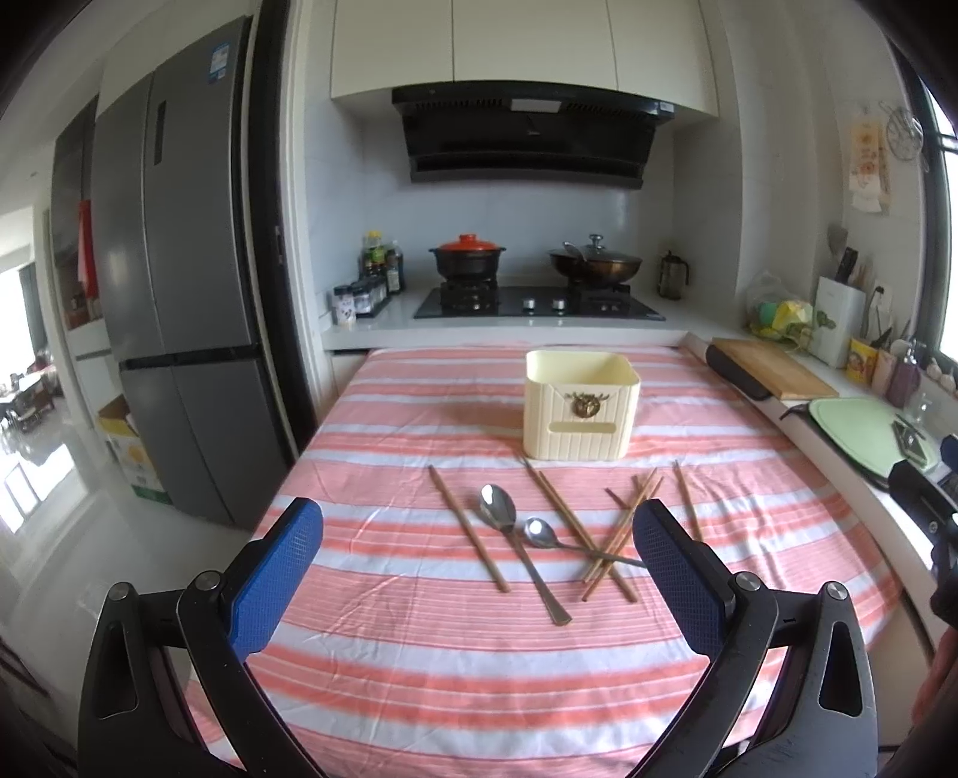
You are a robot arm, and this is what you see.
Q: Estimate how far the cream utensil holder at (580,395) lies from the metal spoon at (497,506) in the physical scene. In cm, please.
A: Approximately 18.2 centimeters.
Q: Ignore everything else; how wide is the cream utensil holder? In cm, please.
A: Looks like 15.9 centimeters.
Q: How far into the scene is the metal spoon at (497,506), counting from the camera? In cm, please.
A: It's 43.3 centimeters away.
